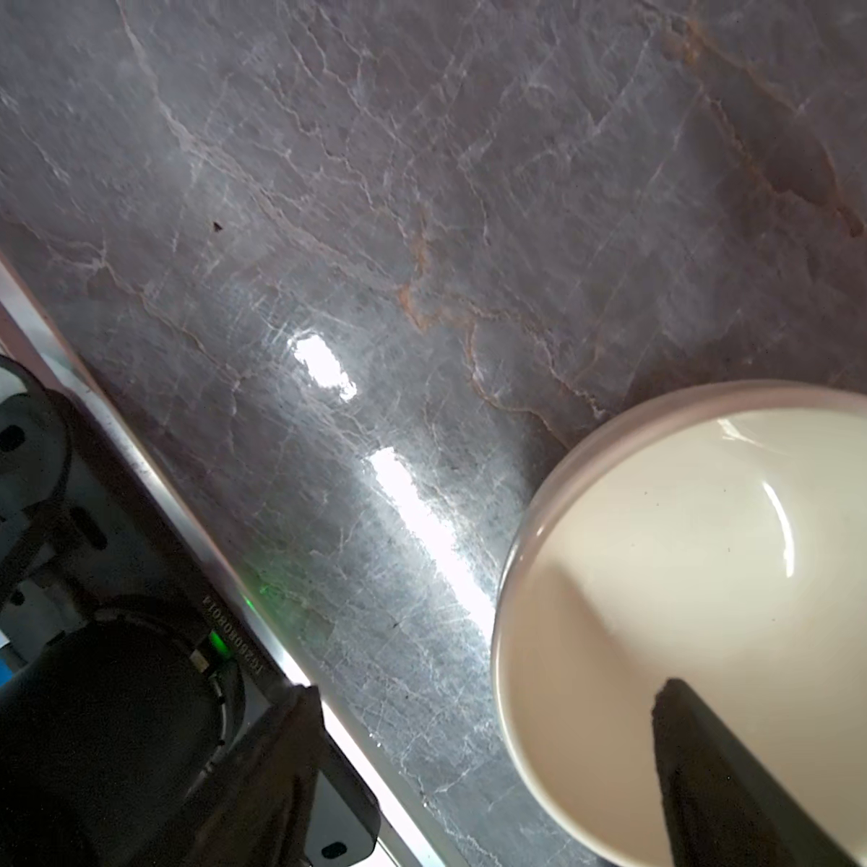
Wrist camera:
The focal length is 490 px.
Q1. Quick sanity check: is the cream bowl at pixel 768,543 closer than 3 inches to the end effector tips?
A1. no

